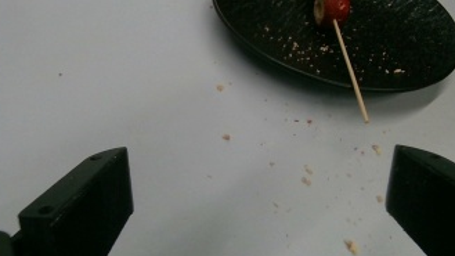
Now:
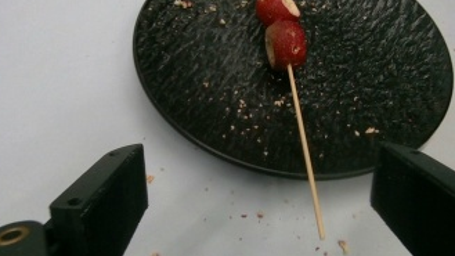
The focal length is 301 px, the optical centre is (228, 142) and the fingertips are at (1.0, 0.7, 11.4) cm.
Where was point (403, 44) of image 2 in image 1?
[421, 23]
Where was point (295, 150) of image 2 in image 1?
[339, 74]
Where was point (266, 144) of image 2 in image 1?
[317, 68]
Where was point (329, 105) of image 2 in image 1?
[363, 56]
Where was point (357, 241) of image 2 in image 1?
[387, 147]
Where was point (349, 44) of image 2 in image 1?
[377, 21]
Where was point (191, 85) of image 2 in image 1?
[256, 27]
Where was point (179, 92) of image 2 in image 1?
[248, 28]
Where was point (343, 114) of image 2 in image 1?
[375, 61]
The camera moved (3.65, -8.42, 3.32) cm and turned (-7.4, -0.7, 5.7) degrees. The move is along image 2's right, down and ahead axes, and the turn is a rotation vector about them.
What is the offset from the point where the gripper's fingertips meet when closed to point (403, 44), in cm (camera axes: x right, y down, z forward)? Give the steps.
Same point in image 1: (421, 23)
Lens distortion: small
Corrected for the turn = (421, 23) rotated by (7.4, 0.7, -5.7) degrees = (424, -47)
Parallax in y = -47 - 44 = -91 px
Pixels from centre = -47 - 142 = -189 px
Depth = (focal length · move down - pixels from centre · move ahead) / parallax = (301 · (-8.42) - (-189) · 3.32) / (-91) = (-2534.42 - (-627.48)) / (-91) = -1906.94 / (-91) = 21.0 cm
Right of the camera = (x - centre x) · depth / focal length = (403 - 228) · 21.0 / 301 = 12.2 cm
Down from the camera = (y - centre y) · depth / focal length = (44 - 142) · 21.0 / 301 = -6.8 cm
Offset = (right, down, depth) - fingertips = (12.2, -6.8, 21.0) - (1.0, 0.7, 11.4) = (11.2, -7.5, 9.6) cm
Is that point where the fingertips would close? no
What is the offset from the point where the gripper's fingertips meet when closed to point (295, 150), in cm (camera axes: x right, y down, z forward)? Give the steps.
Same point in image 1: (339, 74)
Lens distortion: small
Corrected for the turn = (339, 74) rotated by (7.4, 0.7, -5.7) degrees = (338, 20)
Parallax in y = 20 - 150 = -130 px
Pixels from centre = 20 - 142 = -122 px
Depth = (focal length · move down - pixels from centre · move ahead) / parallax = (301 · (-8.42) - (-122) · 3.32) / (-130) = (-2534.42 - (-405.04)) / (-130) = -2129.38 / (-130) = 16.4 cm
Right of the camera = (x - centre x) · depth / focal length = (295 - 228) · 16.4 / 301 = 3.7 cm
Down from the camera = (y - centre y) · depth / focal length = (150 - 142) · 16.4 / 301 = 0.4 cm
Offset = (right, down, depth) - fingertips = (3.7, 0.4, 16.4) - (1.0, 0.7, 11.4) = (2.7, -0.3, 5.0) cm
Is that point where the fingertips would close? no
